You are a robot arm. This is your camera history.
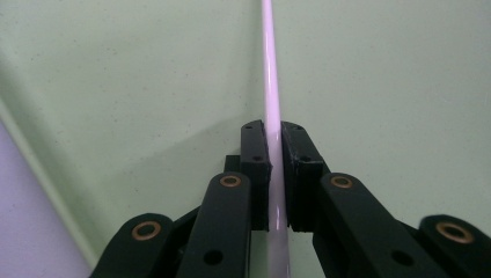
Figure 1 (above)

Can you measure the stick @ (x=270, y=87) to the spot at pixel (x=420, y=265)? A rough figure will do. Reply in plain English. I'd say 9 centimetres.
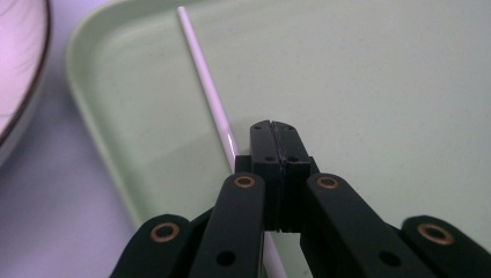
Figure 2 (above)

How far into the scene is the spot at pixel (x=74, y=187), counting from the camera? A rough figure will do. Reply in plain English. Approximately 10 centimetres.
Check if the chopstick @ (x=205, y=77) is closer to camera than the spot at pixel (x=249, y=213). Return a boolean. false
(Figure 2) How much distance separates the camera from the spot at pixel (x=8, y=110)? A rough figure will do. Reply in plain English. Somewhere near 9 centimetres.
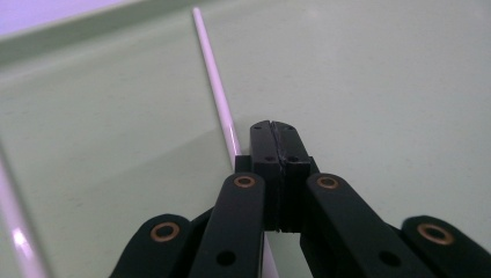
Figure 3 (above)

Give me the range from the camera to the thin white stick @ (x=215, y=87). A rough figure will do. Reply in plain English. Approximately 12 centimetres.
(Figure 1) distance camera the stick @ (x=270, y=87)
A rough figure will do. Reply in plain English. Close to 12 centimetres.
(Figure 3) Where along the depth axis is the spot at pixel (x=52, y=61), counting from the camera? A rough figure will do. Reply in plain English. Estimated at 11 centimetres.
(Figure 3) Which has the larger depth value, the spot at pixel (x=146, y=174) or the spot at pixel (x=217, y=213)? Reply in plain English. Probably the spot at pixel (x=146, y=174).
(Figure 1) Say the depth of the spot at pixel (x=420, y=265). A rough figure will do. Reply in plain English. Roughly 5 centimetres from the viewpoint.
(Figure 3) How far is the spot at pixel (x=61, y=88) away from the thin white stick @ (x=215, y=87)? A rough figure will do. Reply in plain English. Close to 6 centimetres.
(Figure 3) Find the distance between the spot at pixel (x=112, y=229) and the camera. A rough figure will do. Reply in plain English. The depth is 9 centimetres.
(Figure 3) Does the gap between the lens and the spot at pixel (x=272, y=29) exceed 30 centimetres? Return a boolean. false
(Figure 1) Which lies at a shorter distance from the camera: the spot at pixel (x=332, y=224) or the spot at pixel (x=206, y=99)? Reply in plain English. The spot at pixel (x=332, y=224).
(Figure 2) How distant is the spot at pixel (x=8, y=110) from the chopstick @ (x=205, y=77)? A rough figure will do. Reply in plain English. Just about 7 centimetres.
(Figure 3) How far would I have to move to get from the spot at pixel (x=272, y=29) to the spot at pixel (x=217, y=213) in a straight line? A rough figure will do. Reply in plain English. Around 11 centimetres, point to point.
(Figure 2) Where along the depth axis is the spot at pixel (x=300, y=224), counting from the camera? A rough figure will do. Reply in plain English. Estimated at 8 centimetres.
